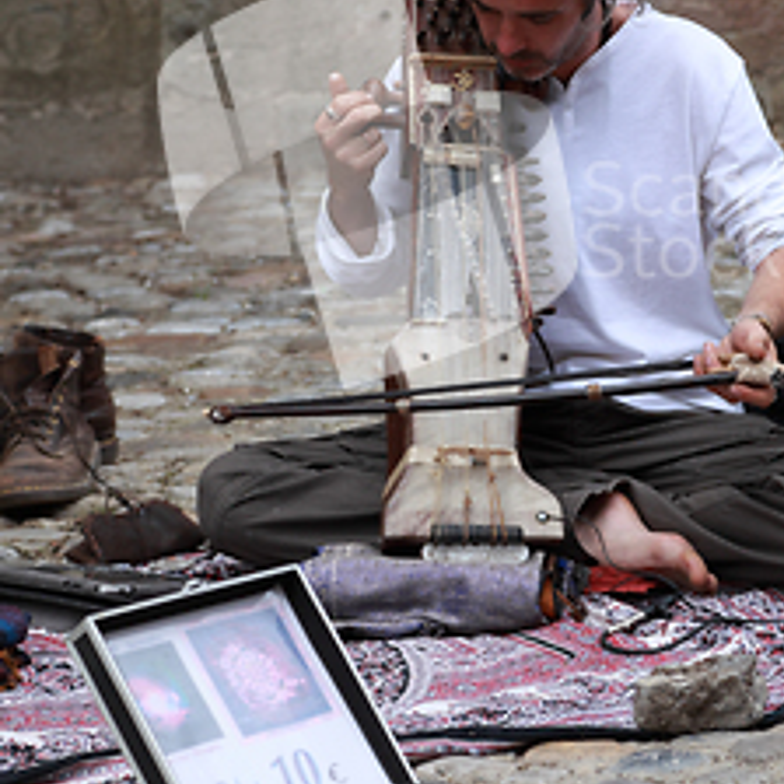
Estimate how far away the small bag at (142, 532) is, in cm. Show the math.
Edges: (65, 554), (197, 525)
Physical size ≈ 24.0 cm
Apparent size = √((197 − 65)² + (554 − 525)²) = 135 px
Focal length ≈ 4350 px
Depth = focal length × physical size / apparent size = 4350 × 24.0 / 135 = 773.3 cm
